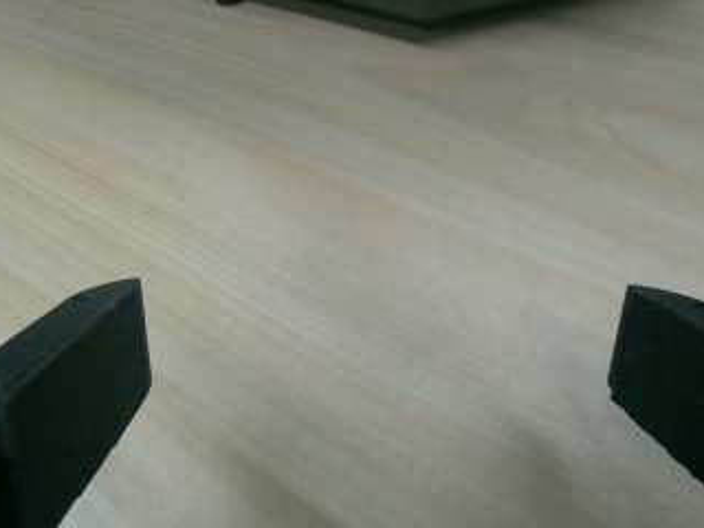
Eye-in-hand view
Quick check: how far is pixel (337, 58) from pixel (102, 183)?
[A] 137 mm
[B] 68 mm
[C] 96 mm
[D] 47 mm
A
Quick check: how far is pixel (304, 474) from pixel (581, 163)?
[A] 165 mm
[B] 101 mm
[C] 38 mm
[D] 61 mm
A
Quick check: how far is pixel (669, 104) from pixel (86, 172)?
[A] 67 mm
[B] 134 mm
[C] 533 mm
[D] 267 mm
D
How far into the scene is pixel (304, 474), counting from the camera?
[A] 74 mm
[B] 281 mm
[C] 144 mm
[D] 549 mm
C
Which sits in front relative to the camera, pixel (337, 58) or pixel (669, 104)?
[A] pixel (669, 104)
[B] pixel (337, 58)
A
farther from camera: pixel (581, 163) or pixel (445, 379)?
[A] pixel (445, 379)
[B] pixel (581, 163)
B
Find the distance between pixel (102, 183) and the camera.
[A] 360 mm
[B] 214 mm
B
